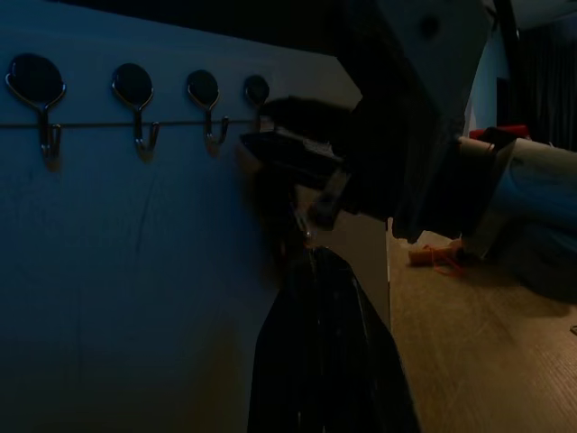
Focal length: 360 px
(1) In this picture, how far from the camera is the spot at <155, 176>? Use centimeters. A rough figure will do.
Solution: 19
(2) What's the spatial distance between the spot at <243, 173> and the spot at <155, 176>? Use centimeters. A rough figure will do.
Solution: 6
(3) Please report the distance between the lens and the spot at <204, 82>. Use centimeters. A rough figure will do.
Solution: 21
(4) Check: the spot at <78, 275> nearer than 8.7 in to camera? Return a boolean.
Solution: True
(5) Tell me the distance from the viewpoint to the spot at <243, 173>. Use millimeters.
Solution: 234
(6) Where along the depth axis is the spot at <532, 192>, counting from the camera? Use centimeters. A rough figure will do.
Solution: 15
